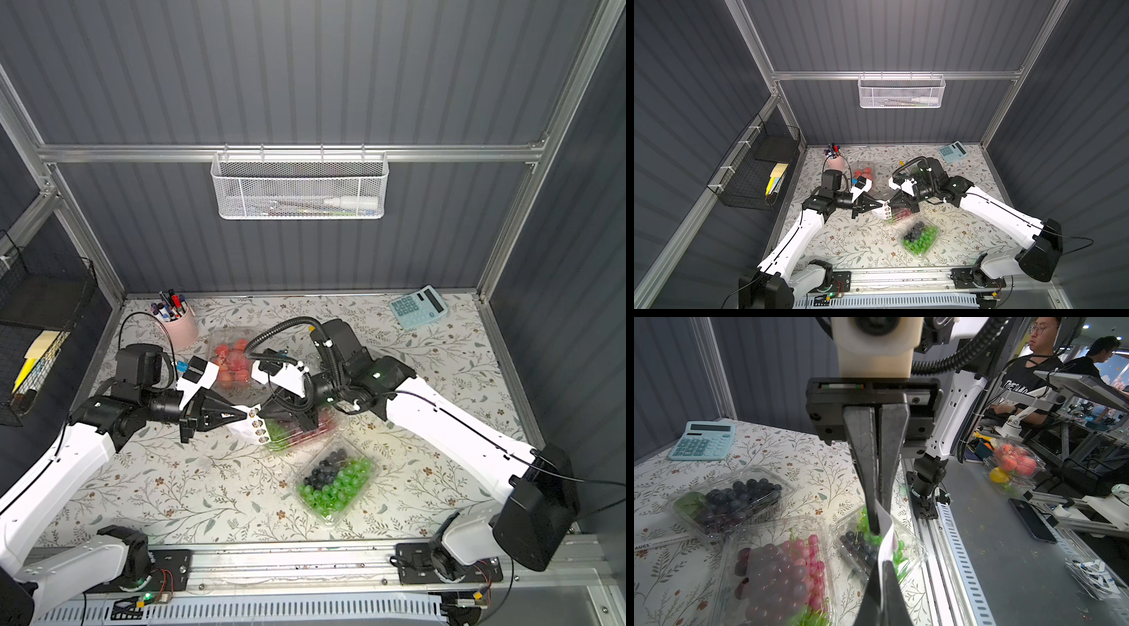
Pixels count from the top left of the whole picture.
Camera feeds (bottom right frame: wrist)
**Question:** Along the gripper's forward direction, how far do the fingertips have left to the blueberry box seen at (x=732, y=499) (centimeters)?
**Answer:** Around 22.2 cm.

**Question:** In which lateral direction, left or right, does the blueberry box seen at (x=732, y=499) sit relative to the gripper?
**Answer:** Left.

